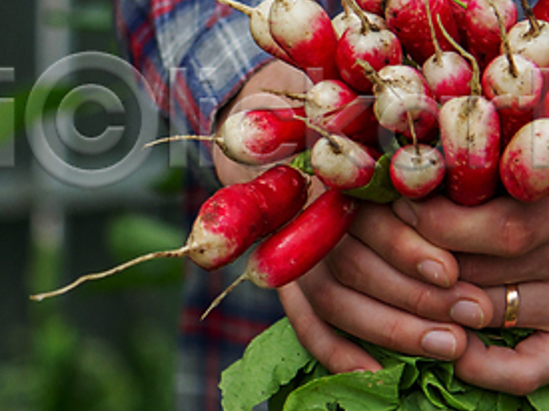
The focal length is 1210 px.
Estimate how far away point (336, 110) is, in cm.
38.9
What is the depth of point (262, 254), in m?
0.402
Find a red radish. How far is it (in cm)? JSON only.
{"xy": [226, 222], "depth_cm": 39.0}
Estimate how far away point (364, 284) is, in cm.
42.2
